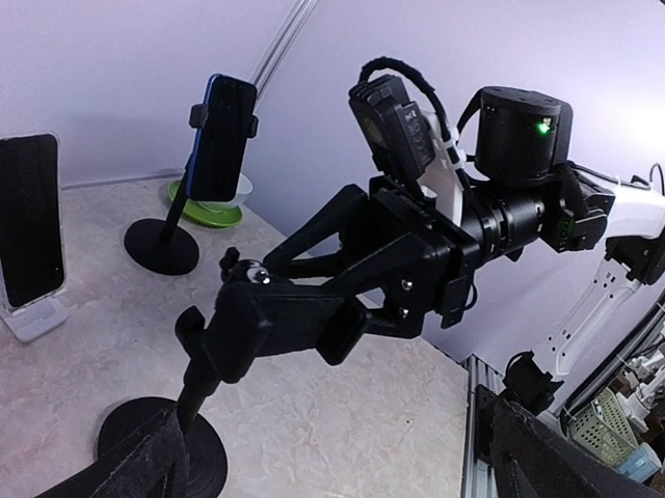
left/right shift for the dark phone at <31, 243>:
Left: 26 cm.
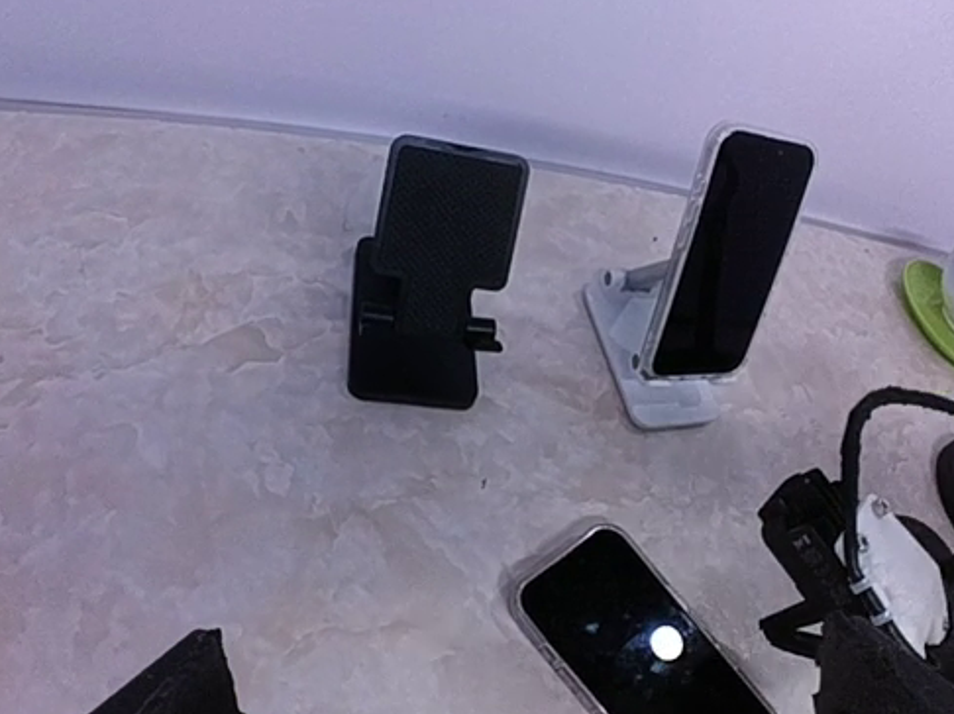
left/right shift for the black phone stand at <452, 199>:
Left: 3 cm.
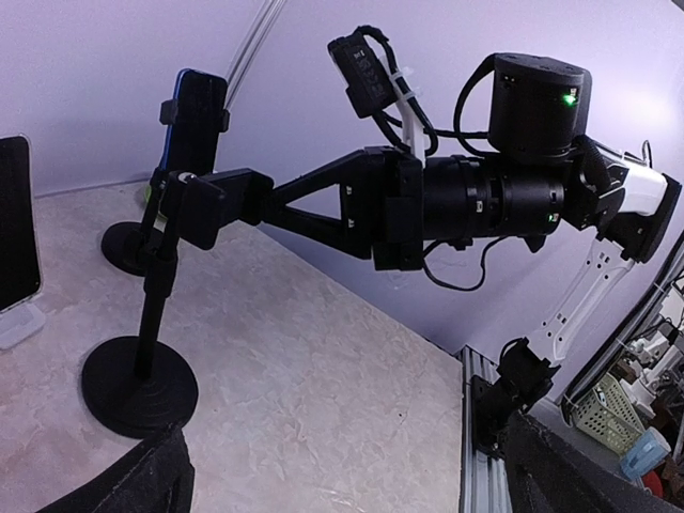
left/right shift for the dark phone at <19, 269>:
Left: 29 cm.
